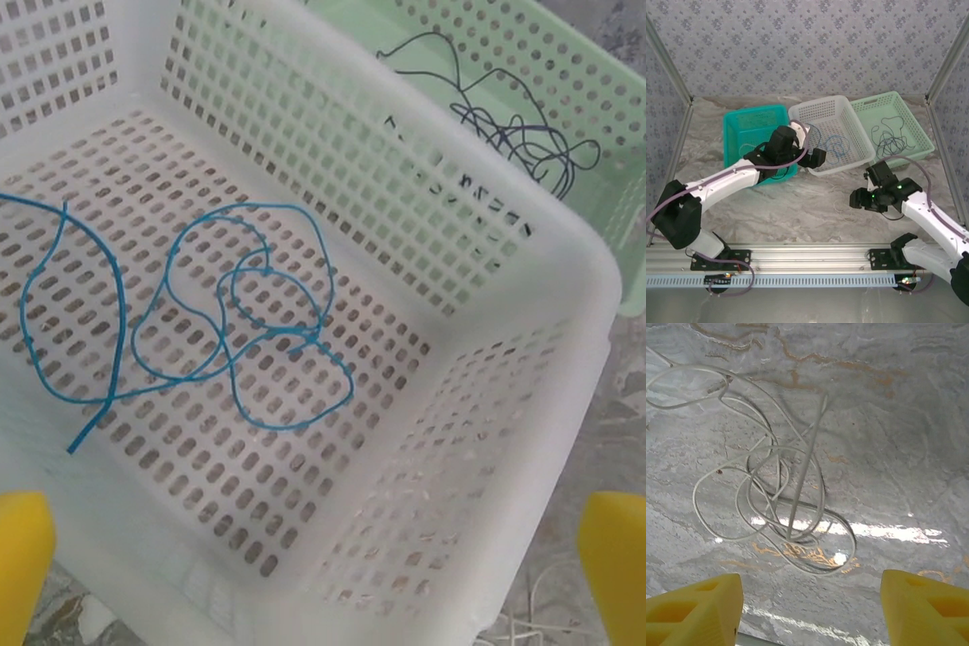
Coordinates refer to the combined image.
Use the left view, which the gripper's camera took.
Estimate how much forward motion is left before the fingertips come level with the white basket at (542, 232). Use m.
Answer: 0.201m.
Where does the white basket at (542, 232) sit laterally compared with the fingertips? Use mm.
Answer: I'd say 120mm right.
